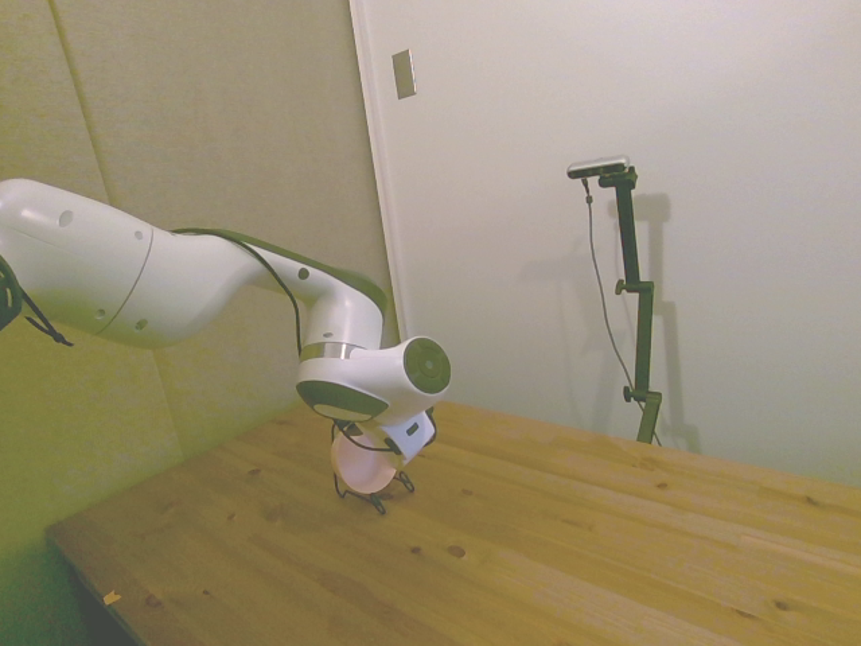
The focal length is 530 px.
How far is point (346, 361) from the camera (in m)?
0.601
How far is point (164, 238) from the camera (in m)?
0.465
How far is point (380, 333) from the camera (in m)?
0.657
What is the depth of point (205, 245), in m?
0.501
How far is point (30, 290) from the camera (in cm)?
39.2
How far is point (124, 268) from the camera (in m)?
0.425
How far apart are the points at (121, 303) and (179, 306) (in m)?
0.044
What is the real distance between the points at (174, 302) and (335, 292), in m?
0.209
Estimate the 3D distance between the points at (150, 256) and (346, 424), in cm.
47.9
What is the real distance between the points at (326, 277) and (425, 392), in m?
0.179
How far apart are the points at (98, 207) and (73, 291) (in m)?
0.072
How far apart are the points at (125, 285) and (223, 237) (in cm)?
12.5
